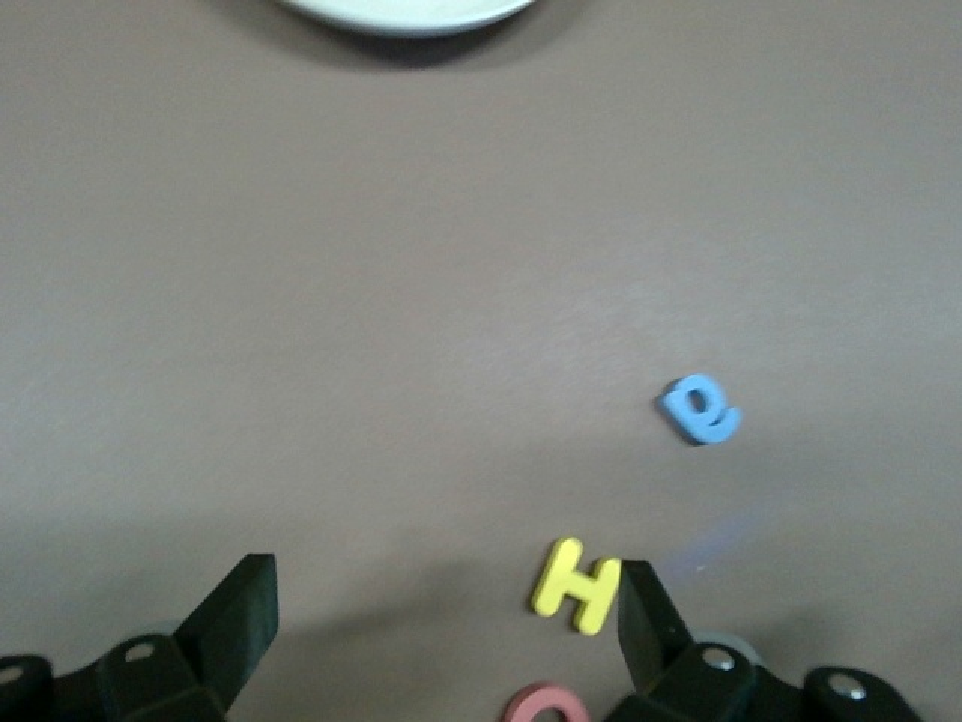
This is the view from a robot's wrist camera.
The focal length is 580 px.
Centring the blue foam letter at (707, 421) horizontally in the photo means moving it to the left.
The blue foam letter at (707, 421) is the target; the vertical direction the yellow letter at (595, 587) needs to travel in the image is up.
